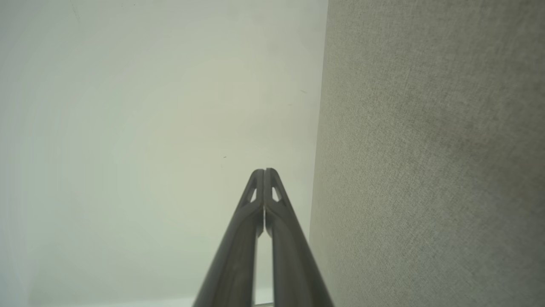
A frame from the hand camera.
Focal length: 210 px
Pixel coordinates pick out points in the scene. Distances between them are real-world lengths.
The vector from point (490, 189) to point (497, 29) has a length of 0.09 metres.
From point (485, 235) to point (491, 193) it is 0.03 metres.
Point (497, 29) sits 0.10 metres from the camera.
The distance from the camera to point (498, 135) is 0.11 metres.
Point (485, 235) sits 0.12 metres from the camera.
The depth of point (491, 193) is 0.11 metres.
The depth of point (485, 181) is 0.12 metres.
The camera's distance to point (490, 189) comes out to 0.11 metres.
